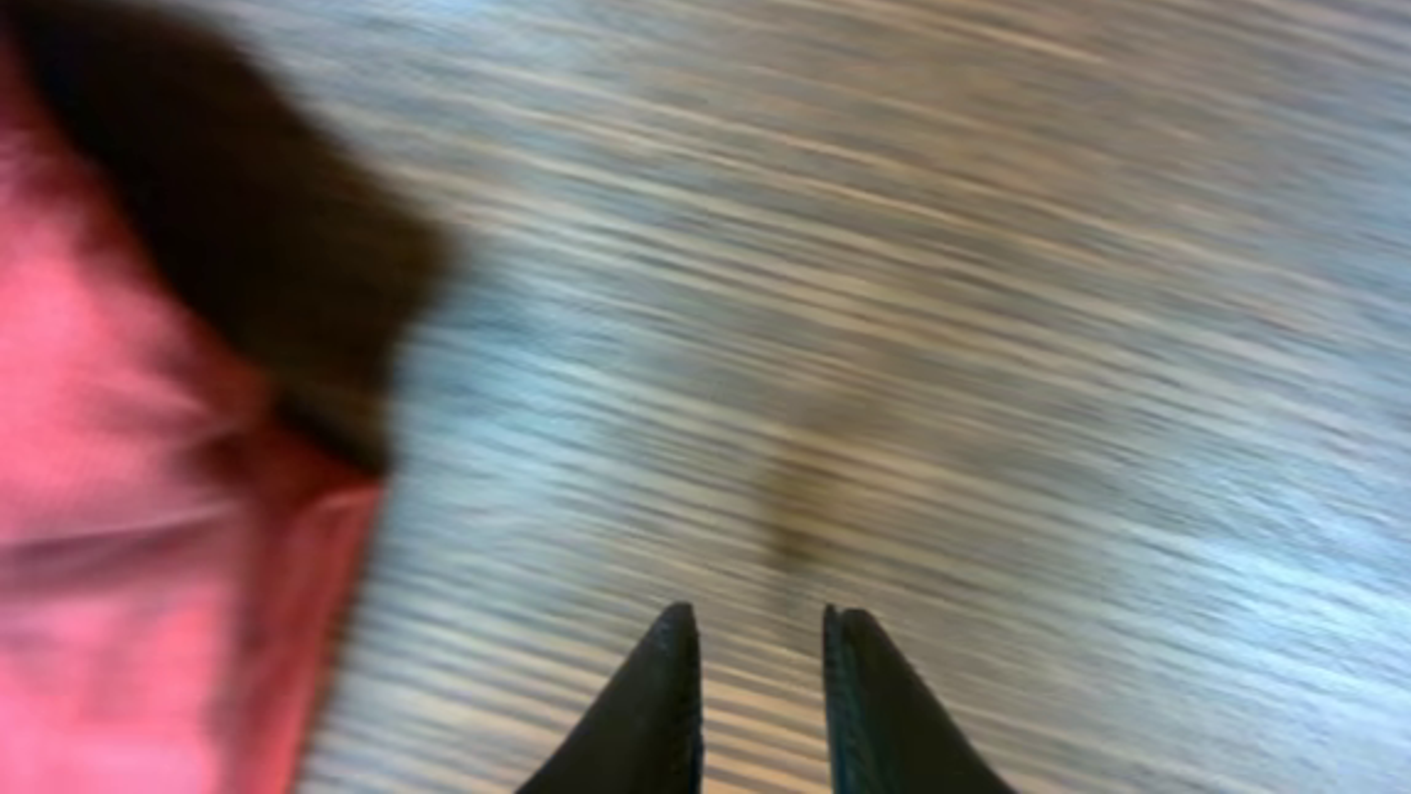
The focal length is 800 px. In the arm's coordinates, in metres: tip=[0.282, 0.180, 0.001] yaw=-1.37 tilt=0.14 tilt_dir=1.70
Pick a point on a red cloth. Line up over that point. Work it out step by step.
Red cloth: at (183, 519)
Where the gripper would land: (793, 567)
Offset right in the picture ≈ -0.073 m
Offset up in the picture ≈ 0.011 m
Picture right, in the arm's axes = (cos(yaw), sin(yaw)) = (cos(-1.37), sin(-1.37)) = (0.199, -0.980)
Picture up, in the arm's axes = (-sin(yaw), cos(yaw)) = (0.980, 0.199)
Move = offset right × picture right + offset up × picture up = -0.073 × (0.199, -0.980) + 0.011 × (0.980, 0.199) = (-0.004, 0.074) m
New position = tip + move = (0.282, 0.180) + (-0.004, 0.074) = (0.278, 0.254) m
Length of the move = √((-0.004)² + 0.074²) = 0.074 m
Already lined up (within 0.02 m)? 0.074 ≥ 0.02, so no
